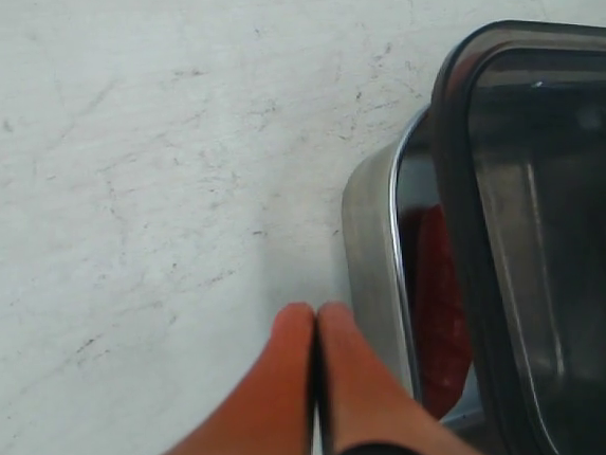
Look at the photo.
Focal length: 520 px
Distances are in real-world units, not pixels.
* **point (x=13, y=56) / point (x=452, y=372) distance:** 0.196 meters.
* **point (x=207, y=297) / point (x=521, y=317) distance:** 0.148 meters.
* **point (x=377, y=364) / point (x=470, y=251) distance:** 0.062 meters.
* **point (x=470, y=251) range from camera:** 0.140 meters.
* **depth to point (x=377, y=364):** 0.090 meters.
